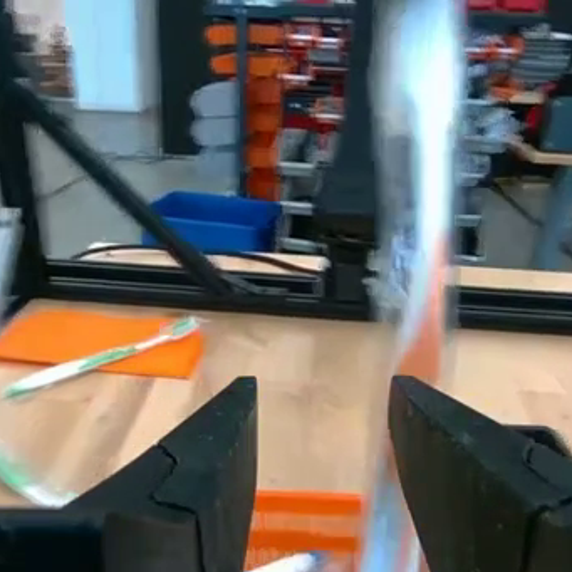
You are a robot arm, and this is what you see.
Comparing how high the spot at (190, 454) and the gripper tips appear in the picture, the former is lower.
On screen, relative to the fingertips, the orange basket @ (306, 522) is lower.
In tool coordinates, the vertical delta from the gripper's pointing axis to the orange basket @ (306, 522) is 164 millimetres down.
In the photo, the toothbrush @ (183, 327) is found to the left of the gripper.
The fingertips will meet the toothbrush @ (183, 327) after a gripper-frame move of 97 millimetres left, 157 millimetres down and 406 millimetres forward.
